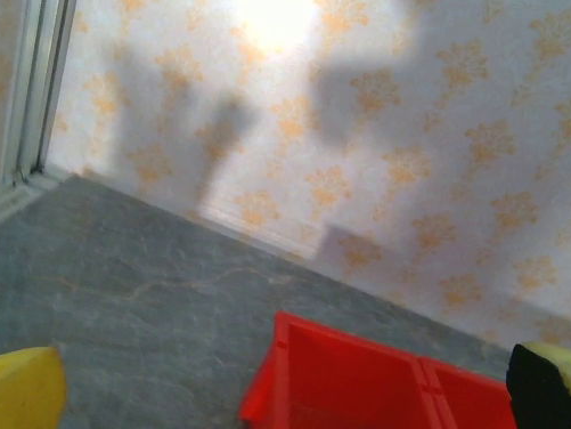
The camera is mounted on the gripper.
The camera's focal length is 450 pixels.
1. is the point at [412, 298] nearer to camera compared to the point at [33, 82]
no
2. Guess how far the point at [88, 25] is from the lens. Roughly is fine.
491 millimetres
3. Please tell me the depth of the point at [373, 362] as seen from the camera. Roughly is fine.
346 millimetres
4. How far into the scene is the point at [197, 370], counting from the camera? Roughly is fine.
361 millimetres
